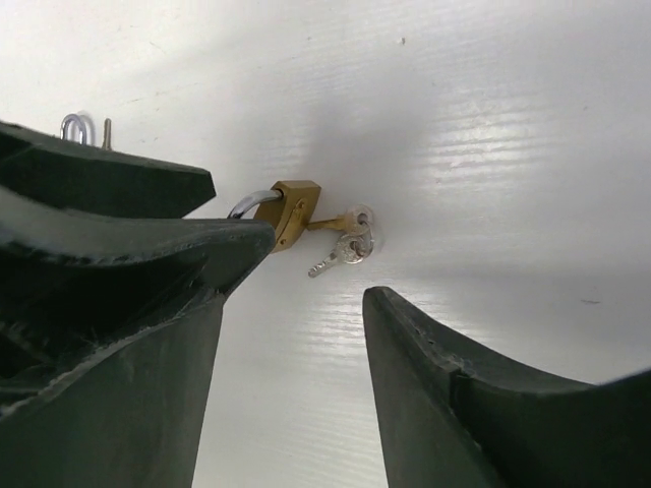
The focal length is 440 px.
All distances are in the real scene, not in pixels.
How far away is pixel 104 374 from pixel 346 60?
0.578ft

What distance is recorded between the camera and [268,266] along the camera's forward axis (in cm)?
23.5

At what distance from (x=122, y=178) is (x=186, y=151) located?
3.92 inches

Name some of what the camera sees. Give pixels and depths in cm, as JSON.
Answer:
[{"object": "padlock", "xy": [291, 208], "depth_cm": 19.9}]

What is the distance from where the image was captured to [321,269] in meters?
0.221

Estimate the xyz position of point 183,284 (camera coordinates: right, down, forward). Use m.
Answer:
(-0.046, 0.013, 0.139)

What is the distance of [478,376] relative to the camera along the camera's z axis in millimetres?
74

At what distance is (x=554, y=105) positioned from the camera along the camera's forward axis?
173 mm

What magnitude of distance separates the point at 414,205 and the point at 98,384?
15.8 centimetres

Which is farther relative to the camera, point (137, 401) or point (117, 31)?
point (117, 31)

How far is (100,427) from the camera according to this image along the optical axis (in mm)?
58

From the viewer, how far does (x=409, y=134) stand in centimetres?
19.6

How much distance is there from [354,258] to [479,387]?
14.9 centimetres

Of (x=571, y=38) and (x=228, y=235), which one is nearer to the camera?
(x=228, y=235)

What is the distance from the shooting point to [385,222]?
206 mm

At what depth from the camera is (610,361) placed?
0.177m

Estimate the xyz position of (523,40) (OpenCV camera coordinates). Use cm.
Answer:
(7.7, -7.9, 17.4)

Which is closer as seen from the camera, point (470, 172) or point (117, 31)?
point (470, 172)
